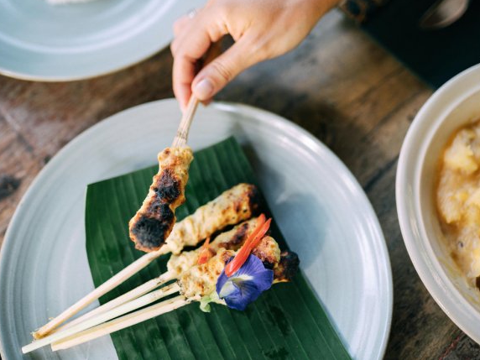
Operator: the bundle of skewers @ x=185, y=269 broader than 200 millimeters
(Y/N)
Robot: N.
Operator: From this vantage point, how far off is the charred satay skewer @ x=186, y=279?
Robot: About 378 millimeters.
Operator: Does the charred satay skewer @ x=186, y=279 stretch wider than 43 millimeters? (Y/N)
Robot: N.
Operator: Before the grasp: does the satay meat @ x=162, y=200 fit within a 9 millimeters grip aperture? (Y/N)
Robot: N.
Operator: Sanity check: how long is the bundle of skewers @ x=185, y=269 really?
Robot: About 177 millimeters.
